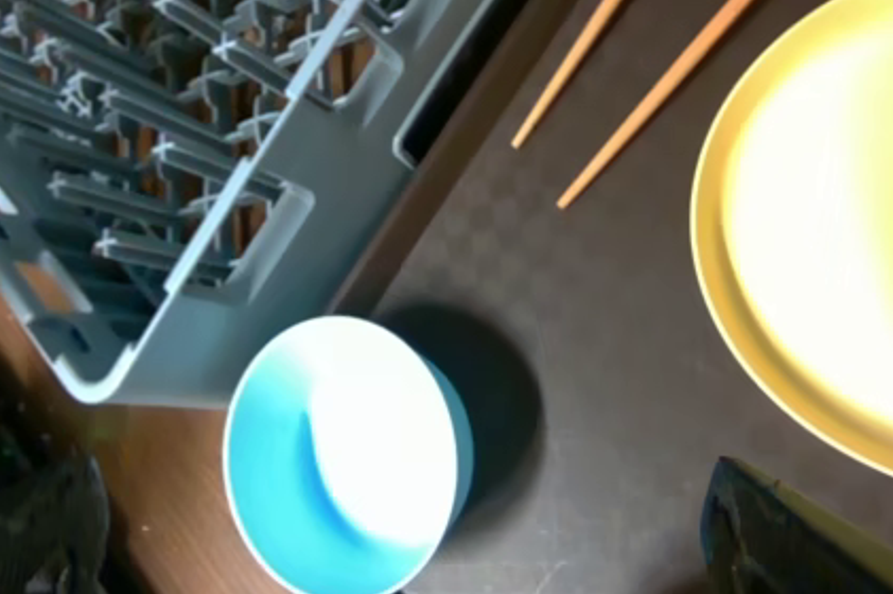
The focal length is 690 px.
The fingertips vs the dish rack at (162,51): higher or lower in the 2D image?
lower
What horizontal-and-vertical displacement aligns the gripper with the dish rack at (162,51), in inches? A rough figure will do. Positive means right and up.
(-6, +1)
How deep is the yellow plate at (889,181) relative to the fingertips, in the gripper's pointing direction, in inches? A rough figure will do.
7
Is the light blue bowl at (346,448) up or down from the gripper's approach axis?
down
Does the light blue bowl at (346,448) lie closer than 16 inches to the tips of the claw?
yes
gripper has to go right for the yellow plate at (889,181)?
yes
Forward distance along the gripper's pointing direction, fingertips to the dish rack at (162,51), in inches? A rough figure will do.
15
